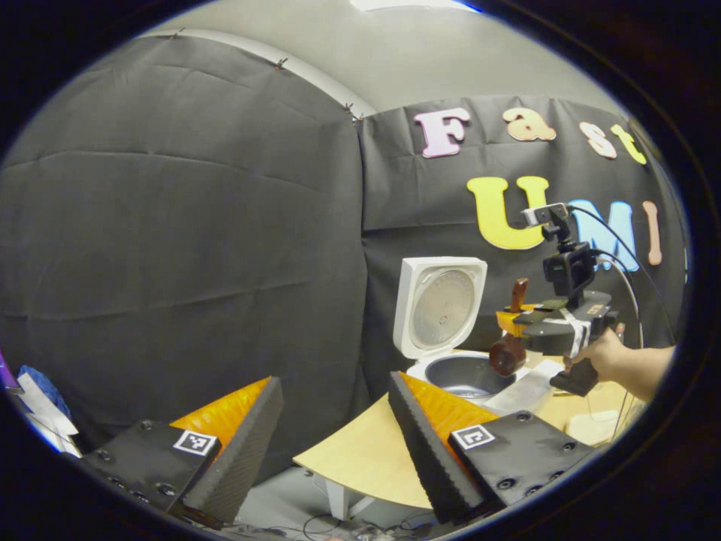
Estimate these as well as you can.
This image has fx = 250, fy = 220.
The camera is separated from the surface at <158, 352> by 41.0 centimetres.
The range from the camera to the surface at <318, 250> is 93.3 centimetres.
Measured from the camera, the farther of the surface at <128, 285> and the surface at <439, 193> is the surface at <439, 193>.
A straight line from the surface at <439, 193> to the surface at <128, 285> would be 118.1 centimetres long.
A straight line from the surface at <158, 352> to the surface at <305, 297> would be 56.1 centimetres long.
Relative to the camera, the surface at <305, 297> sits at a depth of 86.9 centimetres.
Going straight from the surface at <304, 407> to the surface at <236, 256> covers 74.7 centimetres.
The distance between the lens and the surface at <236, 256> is 63.1 centimetres.
